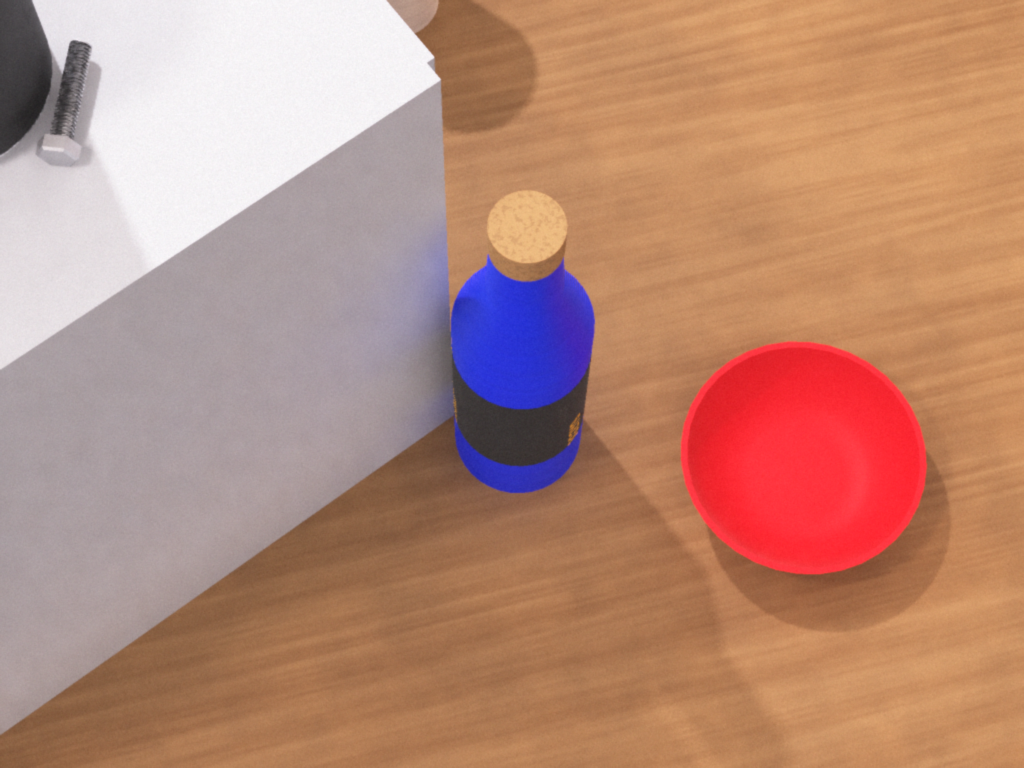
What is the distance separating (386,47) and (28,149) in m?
0.12

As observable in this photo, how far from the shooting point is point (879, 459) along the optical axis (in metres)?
0.97

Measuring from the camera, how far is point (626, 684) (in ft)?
3.09

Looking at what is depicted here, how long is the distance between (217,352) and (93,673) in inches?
10.12

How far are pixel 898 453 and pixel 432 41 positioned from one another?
320 mm

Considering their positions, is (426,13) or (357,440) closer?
(357,440)

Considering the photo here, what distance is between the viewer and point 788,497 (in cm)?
96.9

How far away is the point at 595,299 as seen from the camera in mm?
1009

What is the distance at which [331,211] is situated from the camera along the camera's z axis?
2.330 ft

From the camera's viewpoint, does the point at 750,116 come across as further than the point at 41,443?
Yes

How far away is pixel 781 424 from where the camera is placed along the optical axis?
38.68 inches

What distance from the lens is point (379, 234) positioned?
75.3 centimetres

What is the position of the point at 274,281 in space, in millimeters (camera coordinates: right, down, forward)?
(-84, -36, 726)

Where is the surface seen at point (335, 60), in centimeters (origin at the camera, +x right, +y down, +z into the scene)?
(-5.9, -10.8, 68.6)

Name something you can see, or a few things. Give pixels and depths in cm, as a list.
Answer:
- bolt [67,109]: 66.7 cm
- bowl [803,457]: 97.7 cm

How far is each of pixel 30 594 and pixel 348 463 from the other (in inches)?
7.01

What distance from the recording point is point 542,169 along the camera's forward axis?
3.392 ft
